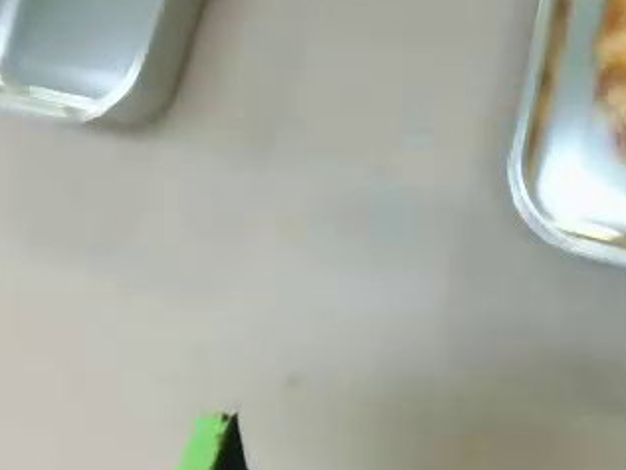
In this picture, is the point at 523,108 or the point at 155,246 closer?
the point at 523,108

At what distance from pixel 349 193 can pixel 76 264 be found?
0.130 m

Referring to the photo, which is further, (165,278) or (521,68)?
(165,278)

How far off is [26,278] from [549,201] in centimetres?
24.0

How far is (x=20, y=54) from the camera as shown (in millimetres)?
330

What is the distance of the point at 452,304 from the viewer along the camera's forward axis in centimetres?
28.7

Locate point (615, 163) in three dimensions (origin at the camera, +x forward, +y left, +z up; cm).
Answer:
(27.6, -12.4, 3.0)

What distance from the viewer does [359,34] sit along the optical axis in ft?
0.980

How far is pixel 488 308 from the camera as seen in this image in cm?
28.4

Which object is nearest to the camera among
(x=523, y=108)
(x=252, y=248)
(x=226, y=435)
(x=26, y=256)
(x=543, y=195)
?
(x=226, y=435)

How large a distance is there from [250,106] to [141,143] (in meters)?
0.053

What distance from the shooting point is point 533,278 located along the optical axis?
0.922 ft

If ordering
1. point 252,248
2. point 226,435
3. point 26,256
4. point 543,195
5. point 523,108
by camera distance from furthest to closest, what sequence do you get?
point 26,256
point 252,248
point 543,195
point 523,108
point 226,435

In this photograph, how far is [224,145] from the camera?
0.307 meters

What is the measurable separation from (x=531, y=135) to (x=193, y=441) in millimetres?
186

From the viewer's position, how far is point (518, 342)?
281 mm

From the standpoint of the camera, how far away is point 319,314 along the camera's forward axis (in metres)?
0.296

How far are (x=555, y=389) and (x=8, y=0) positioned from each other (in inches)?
12.51

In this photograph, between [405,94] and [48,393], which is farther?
[48,393]

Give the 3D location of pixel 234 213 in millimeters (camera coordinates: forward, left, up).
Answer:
(305, 34, 9)

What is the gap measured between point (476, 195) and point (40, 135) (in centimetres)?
20.4

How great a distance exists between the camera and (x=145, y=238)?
31.2 cm

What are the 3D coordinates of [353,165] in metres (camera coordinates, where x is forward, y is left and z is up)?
(0.297, -0.017, 0.029)
